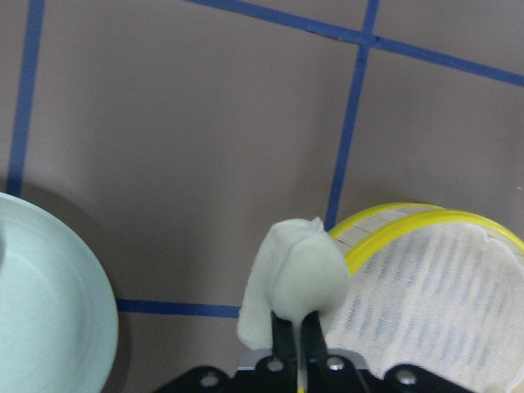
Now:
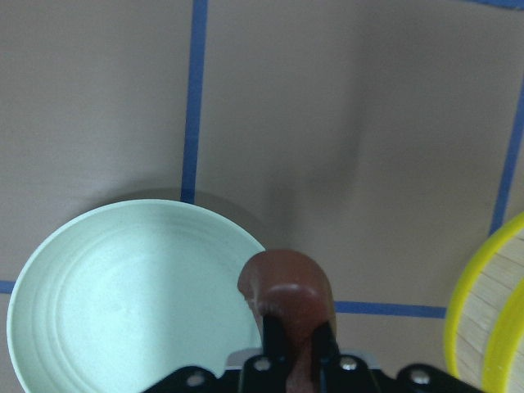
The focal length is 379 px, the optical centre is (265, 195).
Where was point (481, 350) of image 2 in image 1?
hidden
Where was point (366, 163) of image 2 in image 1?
[203, 167]
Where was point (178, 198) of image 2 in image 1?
[4, 189]
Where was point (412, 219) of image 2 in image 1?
[248, 224]
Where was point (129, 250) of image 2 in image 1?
out of view
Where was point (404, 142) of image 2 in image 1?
[239, 149]
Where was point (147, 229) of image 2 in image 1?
out of view
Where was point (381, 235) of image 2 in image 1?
[217, 238]
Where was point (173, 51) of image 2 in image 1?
[5, 43]
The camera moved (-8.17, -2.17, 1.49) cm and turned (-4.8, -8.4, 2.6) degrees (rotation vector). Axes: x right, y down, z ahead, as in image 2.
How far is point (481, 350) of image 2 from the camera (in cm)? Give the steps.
Same point in image 1: hidden, so can't triangulate
Estimated depth ≈ 26.4 cm
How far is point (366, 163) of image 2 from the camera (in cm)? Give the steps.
Same point in image 1: (203, 167)
Lens distortion: small
Corrected for the turn = (203, 167) rotated by (4.8, 8.4, -2.6) degrees = (257, 137)
Parallax in x = 257 − 366 = -109 px
Pixels from centre = 257 − 265 = -8 px
Depth = (focal length × move right − pixels from centre × move ahead) ÷ parallax = (379 × (-8.17) − (-8) × 1.49) ÷ (-109) = (-3096.43 − (-11.92)) ÷ (-109) = -3084.51 ÷ (-109) = 28.3 cm
